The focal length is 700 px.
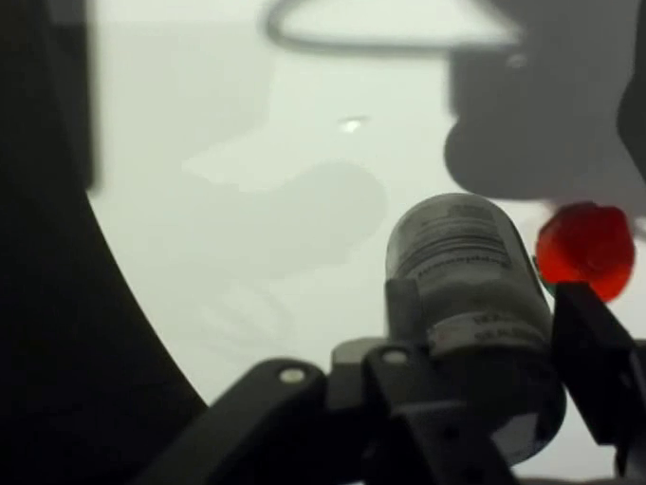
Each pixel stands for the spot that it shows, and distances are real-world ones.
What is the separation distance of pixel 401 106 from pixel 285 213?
8.8 centimetres

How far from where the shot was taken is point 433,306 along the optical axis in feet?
0.548

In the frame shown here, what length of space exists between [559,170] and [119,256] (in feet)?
0.815

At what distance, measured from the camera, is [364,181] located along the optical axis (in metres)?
0.351

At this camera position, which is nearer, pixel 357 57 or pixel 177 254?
pixel 357 57

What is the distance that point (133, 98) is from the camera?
347mm

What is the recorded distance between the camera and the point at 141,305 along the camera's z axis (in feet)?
1.413

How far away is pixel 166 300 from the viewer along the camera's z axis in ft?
1.393

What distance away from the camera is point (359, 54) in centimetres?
31.3

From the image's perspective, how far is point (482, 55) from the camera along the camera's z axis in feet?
0.994

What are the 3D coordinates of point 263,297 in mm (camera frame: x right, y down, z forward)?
(-35, 32, 409)

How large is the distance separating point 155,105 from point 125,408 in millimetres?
1415

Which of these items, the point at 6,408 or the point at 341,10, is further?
the point at 6,408

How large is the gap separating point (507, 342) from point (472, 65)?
7.44 inches

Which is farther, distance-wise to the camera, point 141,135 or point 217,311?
point 217,311

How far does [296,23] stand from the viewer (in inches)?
12.19

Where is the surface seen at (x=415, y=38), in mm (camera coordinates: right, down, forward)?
(41, -90, 304)

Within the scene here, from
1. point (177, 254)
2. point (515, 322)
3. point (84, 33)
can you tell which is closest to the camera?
point (515, 322)

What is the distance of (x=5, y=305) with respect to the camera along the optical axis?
1.513m

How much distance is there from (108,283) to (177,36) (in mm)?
1189

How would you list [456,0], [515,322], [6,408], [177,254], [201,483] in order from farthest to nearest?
[6,408] → [177,254] → [456,0] → [515,322] → [201,483]

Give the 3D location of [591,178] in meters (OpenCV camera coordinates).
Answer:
(0.130, -0.031, 0.329)

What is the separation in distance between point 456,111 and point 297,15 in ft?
0.277
